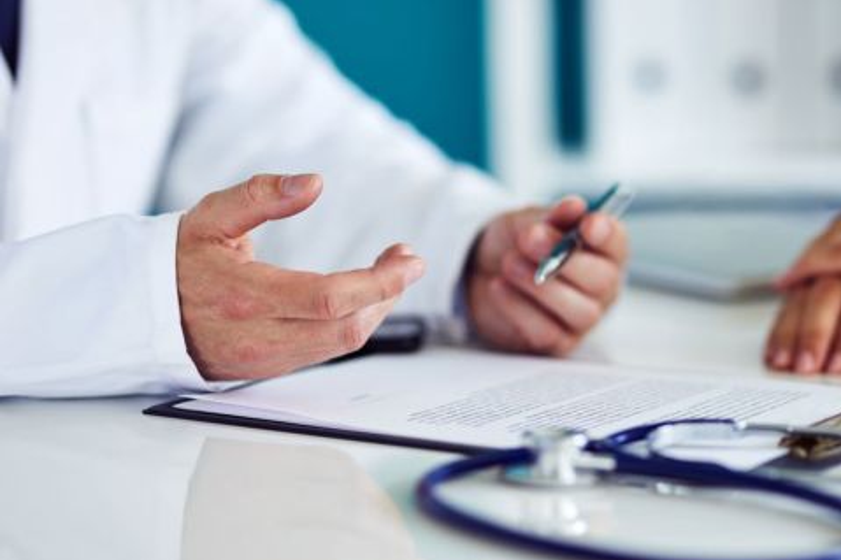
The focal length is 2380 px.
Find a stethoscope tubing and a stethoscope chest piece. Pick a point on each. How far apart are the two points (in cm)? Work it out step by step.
Stethoscope tubing: at (676, 473), depth ≈ 81.1 cm
Stethoscope chest piece: at (557, 460), depth ≈ 81.2 cm
Gap across the image ≈ 4.1 cm
Depth gap = 81.2 − 81.1 = 0.1 cm
Distance = √(gap across the image² + depth gap²) = √(4.1² + 0.1²) = 4.1 cm
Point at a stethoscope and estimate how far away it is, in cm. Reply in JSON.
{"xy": [654, 462], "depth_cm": 81.0}
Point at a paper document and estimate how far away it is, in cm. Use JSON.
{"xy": [524, 395], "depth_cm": 98.1}
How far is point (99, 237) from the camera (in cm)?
99.2
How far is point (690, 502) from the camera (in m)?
0.804
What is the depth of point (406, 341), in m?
1.117
